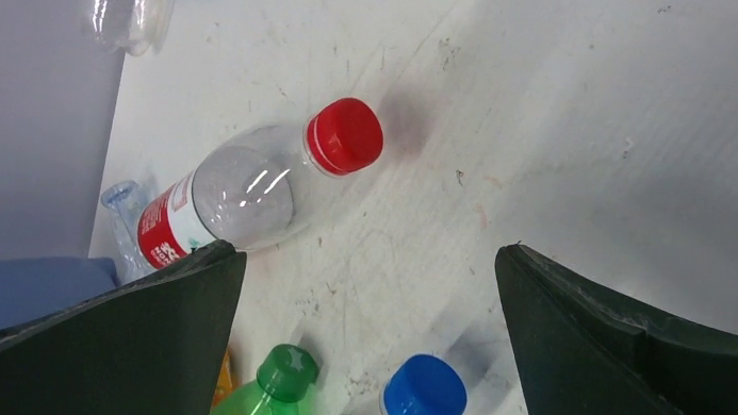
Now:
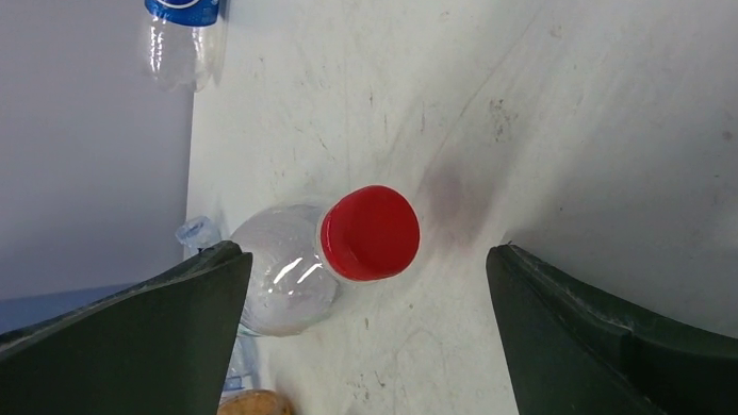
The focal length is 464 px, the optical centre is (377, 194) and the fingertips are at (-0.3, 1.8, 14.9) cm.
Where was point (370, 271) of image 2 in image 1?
[349, 160]
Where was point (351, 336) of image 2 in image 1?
[303, 258]
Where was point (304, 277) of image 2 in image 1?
[271, 186]
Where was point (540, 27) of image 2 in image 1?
out of view
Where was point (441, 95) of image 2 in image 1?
[399, 39]
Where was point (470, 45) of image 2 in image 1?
[424, 0]
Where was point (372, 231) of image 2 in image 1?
[353, 127]
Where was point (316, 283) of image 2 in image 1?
[281, 192]
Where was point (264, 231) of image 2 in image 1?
[228, 159]
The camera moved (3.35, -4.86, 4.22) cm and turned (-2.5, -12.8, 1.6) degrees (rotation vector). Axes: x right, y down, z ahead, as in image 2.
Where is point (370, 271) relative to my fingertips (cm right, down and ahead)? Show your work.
In image 1: (349, 160)
Lens distortion: small
Without the rotation = (349, 160) rotated by (2.5, 12.8, -1.6) degrees = (452, 138)
Parallax in y = 138 - 271 = -133 px
Pixels from centre = 138 - 194 = -56 px
Depth = (focal length · move down - pixels from centre · move ahead) / parallax = (464 · (-4.86) - (-56) · 4.22) / (-133) = (-2255.04 - (-236.32)) / (-133) = -2018.72 / (-133) = 15.2 cm
Right of the camera = (x - centre x) · depth / focal length = (370 - 377) · 15.2 / 464 = -0.2 cm
Down from the camera = (y - centre y) · depth / focal length = (271 - 194) · 15.2 / 464 = 2.5 cm
Offset = (right, down, depth) - fingertips = (-0.2, 2.5, 15.2) - (-0.3, 1.8, 14.9) = (0.1, 0.7, 0.3) cm
Between the fingers? yes
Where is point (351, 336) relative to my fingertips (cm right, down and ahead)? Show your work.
In image 1: (303, 258)
Lens distortion: small
Without the rotation = (303, 258) rotated by (2.5, 12.8, -1.6) degrees = (409, 237)
Parallax in y = 237 - 336 = -99 px
Pixels from centre = 237 - 194 = 43 px
Depth = (focal length · move down - pixels from centre · move ahead) / parallax = (464 · (-4.86) - 43 · 4.22) / (-99) = (-2255.04 - 181.46) / (-99) = -2436.5 / (-99) = 24.6 cm
Right of the camera = (x - centre x) · depth / focal length = (351 - 377) · 24.6 / 464 = -1.4 cm
Down from the camera = (y - centre y) · depth / focal length = (336 - 194) · 24.6 / 464 = 7.5 cm
Offset = (right, down, depth) - fingertips = (-1.4, 7.5, 24.6) - (-0.3, 1.8, 14.9) = (-1.1, 5.7, 9.7) cm
Between the fingers? no
